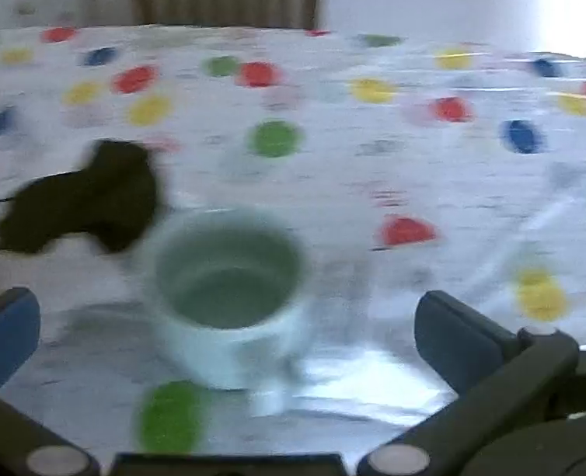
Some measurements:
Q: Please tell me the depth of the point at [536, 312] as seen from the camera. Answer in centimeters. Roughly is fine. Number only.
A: 36
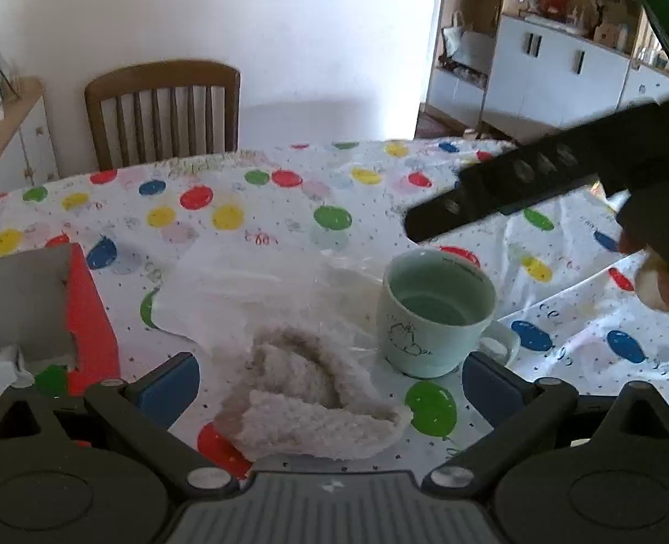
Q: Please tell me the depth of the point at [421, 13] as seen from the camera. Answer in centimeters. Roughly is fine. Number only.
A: 122
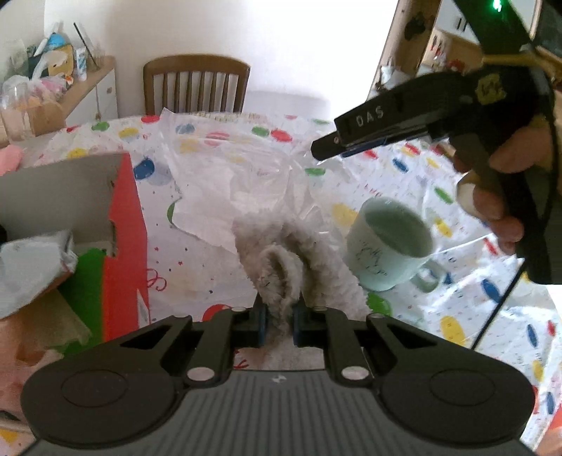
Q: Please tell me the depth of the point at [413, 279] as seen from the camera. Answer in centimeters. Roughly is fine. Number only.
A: 25
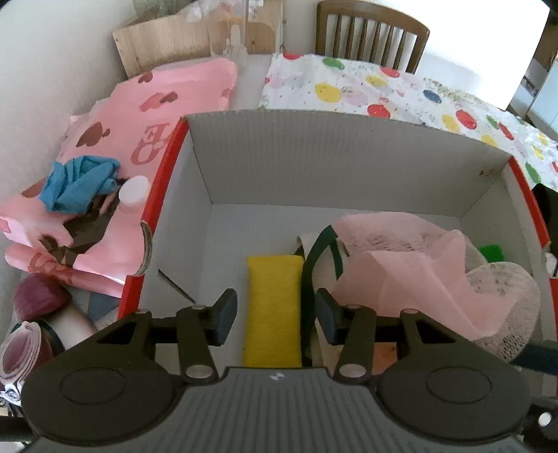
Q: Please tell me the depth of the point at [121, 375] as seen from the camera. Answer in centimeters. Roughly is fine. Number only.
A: 5
